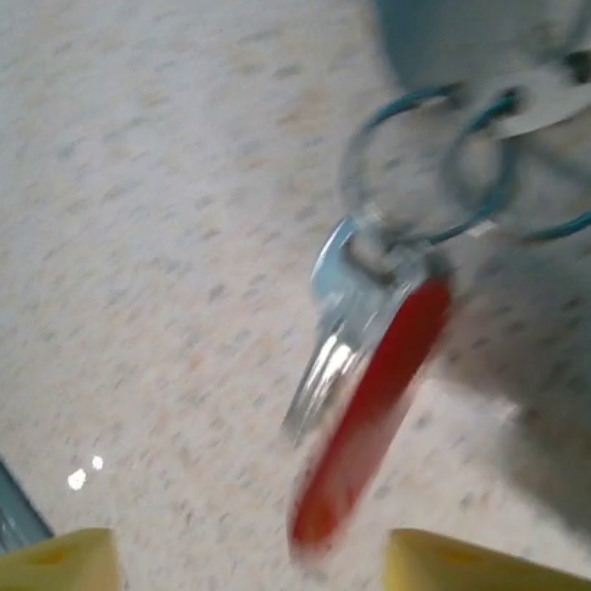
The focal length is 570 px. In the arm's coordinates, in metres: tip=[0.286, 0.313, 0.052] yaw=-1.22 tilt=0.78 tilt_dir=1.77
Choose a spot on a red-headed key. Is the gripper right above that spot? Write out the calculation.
Red-headed key: at (373, 413)
Going straight down, the gripper lands at: (379, 463)
Error right in the picture ≈ 0.014 m
Error up in the picture ≈ 0.027 m
Picture right, in the arm's axes = (cos(yaw), sin(yaw)) = (cos(-1.22), sin(-1.22)) = (0.344, -0.939)
Picture up, in the arm's axes = (-sin(yaw), cos(yaw)) = (0.939, 0.344)
Move = error right · picture right + error up · picture up = 0.014 · (0.344, -0.939) + 0.027 · (0.939, 0.344) = (0.030, -0.004) m
Goal = tip + move = (0.286, 0.313) + (0.030, -0.004) = (0.316, 0.309) m
Length of the move = √(0.030² + (-0.004)²) = 0.030 m
Lined up (within 0.02 m)? 0.030 ≥ 0.02, so no
